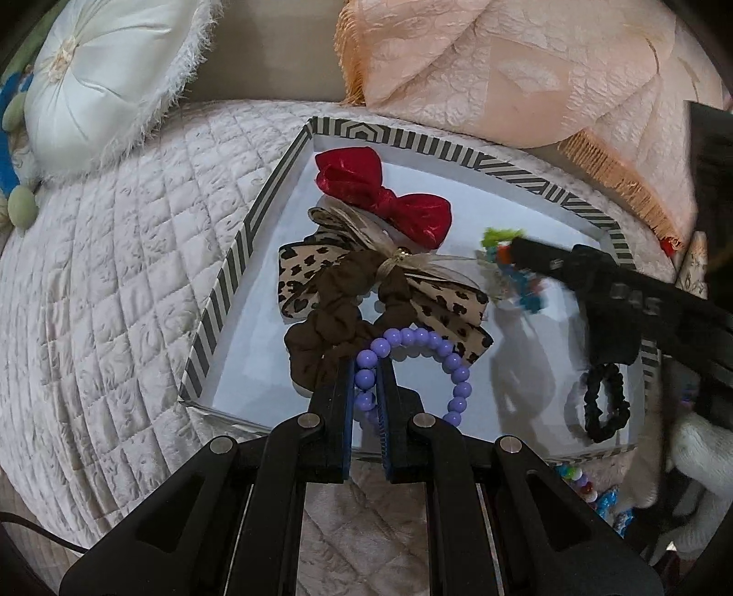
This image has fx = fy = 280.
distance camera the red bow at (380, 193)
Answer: Estimated at 7.0 in.
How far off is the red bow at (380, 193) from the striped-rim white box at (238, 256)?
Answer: Looks like 3.9 in.
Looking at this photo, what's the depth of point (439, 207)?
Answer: Approximately 7.5 in.
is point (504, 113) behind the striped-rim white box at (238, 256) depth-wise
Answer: yes
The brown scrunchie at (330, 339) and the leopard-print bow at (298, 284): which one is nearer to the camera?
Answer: I'd say the brown scrunchie.
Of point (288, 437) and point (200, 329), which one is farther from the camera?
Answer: Point (200, 329) is farther.
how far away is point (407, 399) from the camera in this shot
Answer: 3.5 in.
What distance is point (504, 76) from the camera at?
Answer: That's 8.3 in.
